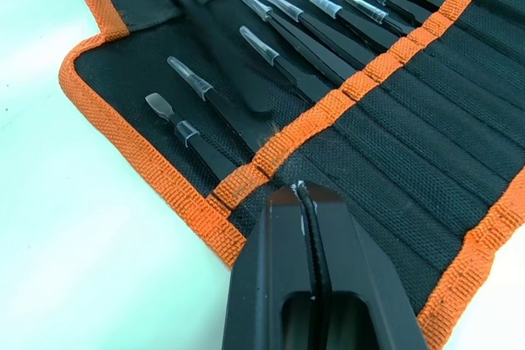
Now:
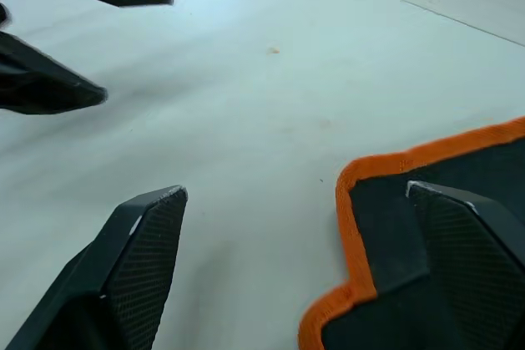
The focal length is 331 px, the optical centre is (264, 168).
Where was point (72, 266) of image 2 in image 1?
on the gripper
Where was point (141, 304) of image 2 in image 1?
on the gripper
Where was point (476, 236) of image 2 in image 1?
on the gripper
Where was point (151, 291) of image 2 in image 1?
on the gripper
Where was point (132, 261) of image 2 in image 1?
on the gripper
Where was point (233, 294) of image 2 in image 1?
out of view
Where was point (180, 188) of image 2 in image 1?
out of view
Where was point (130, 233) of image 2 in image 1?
on the gripper
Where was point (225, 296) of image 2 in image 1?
out of view
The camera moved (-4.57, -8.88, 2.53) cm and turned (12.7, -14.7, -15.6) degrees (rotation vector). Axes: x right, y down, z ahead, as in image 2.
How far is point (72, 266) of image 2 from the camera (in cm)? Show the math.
Same point in image 1: it moves with the camera, so can't triangulate
Depth by eye ~ 6.1 cm
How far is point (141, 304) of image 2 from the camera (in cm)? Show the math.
Same point in image 1: it moves with the camera, so can't triangulate
Depth by eye ~ 6.8 cm
